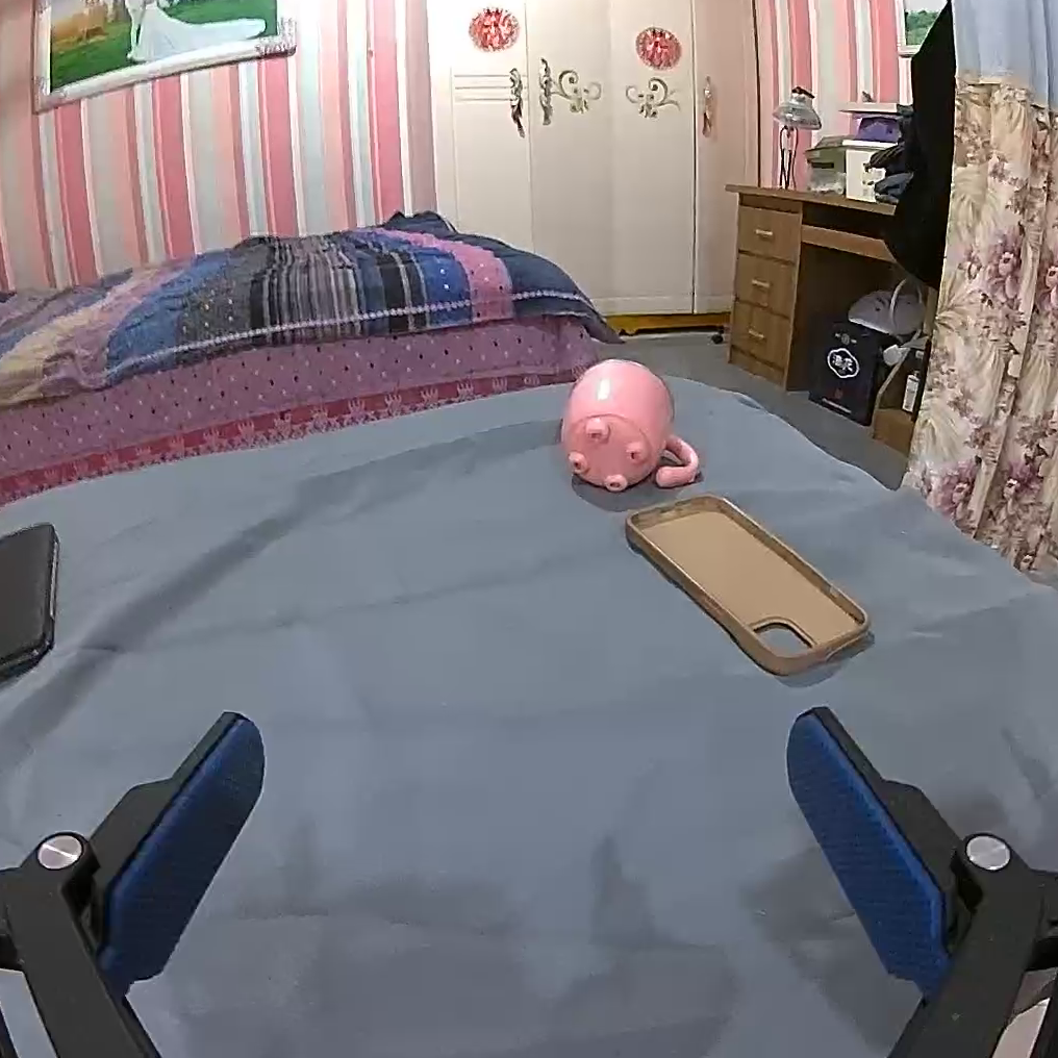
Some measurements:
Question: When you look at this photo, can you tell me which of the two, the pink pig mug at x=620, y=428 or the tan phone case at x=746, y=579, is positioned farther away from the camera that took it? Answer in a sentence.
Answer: In terms of distance to the camera, between the pink pig mug at x=620, y=428 and the tan phone case at x=746, y=579 the larger belongs to the pink pig mug.

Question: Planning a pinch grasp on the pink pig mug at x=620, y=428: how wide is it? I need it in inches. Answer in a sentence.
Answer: The true width of the pink pig mug at x=620, y=428 is 3 in.

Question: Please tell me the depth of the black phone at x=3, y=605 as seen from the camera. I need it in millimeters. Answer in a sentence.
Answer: The black phone at x=3, y=605 has a depth from the camera of 304 mm.

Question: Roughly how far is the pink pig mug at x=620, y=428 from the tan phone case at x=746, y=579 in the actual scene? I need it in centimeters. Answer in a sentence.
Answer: A straight line from the pink pig mug at x=620, y=428 to the tan phone case at x=746, y=579 would be 13 cm long.

